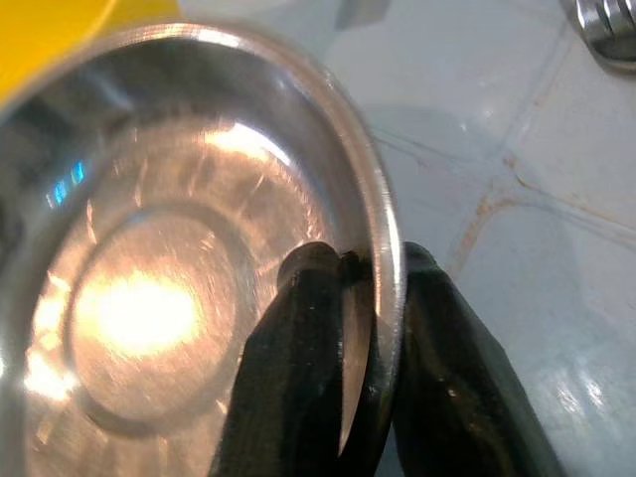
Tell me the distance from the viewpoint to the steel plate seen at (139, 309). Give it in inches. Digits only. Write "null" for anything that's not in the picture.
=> 5.1
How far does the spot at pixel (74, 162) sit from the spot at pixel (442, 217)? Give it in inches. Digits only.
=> 5.2
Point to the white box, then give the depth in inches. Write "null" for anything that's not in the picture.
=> null
